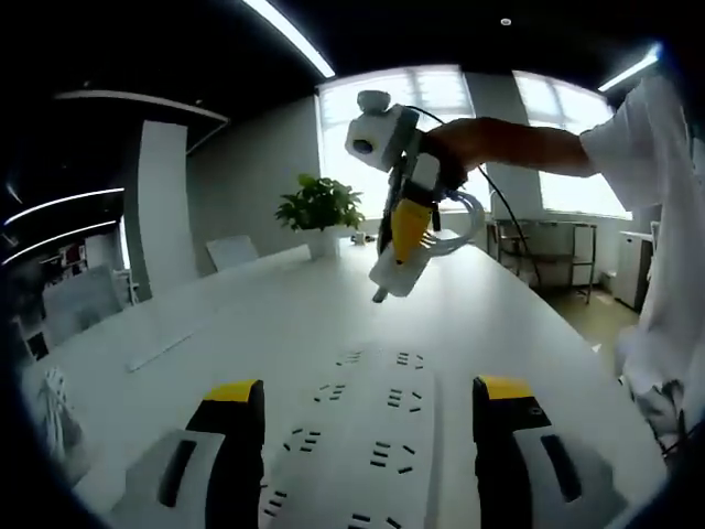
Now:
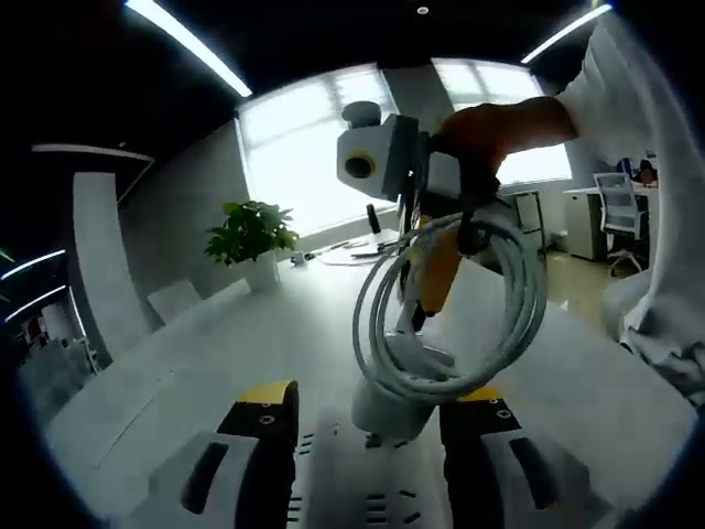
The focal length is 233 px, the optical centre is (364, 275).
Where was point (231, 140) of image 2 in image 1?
[309, 115]
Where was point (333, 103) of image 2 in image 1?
[413, 97]
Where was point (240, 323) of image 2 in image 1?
[299, 281]
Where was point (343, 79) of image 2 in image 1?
[425, 76]
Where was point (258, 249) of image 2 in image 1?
[325, 222]
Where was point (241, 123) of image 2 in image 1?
[321, 101]
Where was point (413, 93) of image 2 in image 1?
[492, 101]
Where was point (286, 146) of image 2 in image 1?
hidden
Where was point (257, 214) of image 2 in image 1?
[330, 191]
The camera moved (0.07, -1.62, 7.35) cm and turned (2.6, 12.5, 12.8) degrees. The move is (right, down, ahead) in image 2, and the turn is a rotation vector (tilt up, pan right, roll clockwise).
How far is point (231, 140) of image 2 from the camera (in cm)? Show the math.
Same point in image 1: (309, 115)
Lens distortion: too large to triangulate
Depth by eye ≈ 195.3 cm
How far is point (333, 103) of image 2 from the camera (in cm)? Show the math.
Same point in image 1: (413, 97)
Lens distortion: too large to triangulate
Depth by eye ≈ 196.7 cm
